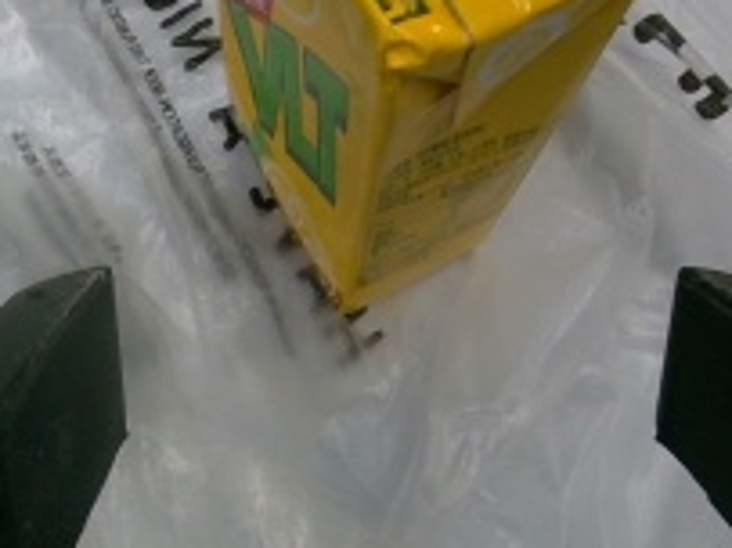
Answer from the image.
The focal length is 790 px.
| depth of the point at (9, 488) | 7 centimetres |
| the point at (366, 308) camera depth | 19 centimetres |
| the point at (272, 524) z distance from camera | 17 centimetres |
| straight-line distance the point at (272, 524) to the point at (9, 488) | 11 centimetres |
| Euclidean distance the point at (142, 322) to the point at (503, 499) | 9 centimetres |
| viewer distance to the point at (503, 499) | 18 centimetres |
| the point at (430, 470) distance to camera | 18 centimetres |
